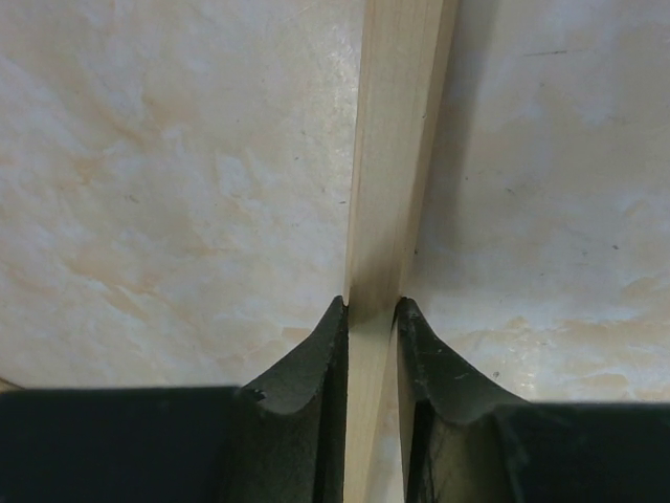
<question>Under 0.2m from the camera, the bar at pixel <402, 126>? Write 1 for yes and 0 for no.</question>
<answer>1</answer>
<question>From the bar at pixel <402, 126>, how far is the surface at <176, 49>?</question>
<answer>The Euclidean distance from the bar at pixel <402, 126> to the surface at <176, 49> measures 0.078m.</answer>
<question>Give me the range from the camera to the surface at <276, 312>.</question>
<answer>The picture puts the surface at <276, 312> at a depth of 0.192m.</answer>
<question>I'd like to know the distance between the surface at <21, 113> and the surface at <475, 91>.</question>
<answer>From the surface at <21, 113> to the surface at <475, 91> it is 0.181m.</answer>
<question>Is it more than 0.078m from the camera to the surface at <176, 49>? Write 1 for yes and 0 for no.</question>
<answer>1</answer>
